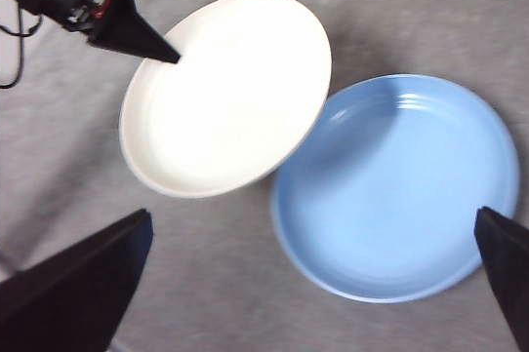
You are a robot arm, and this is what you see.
1. Should the camera pan left to bring the blue plate @ (380, 193) to the centre of the shot?
No.
2. Rotating the image by a full turn, which half holds the blue plate @ (380, 193), left or right?
Right.
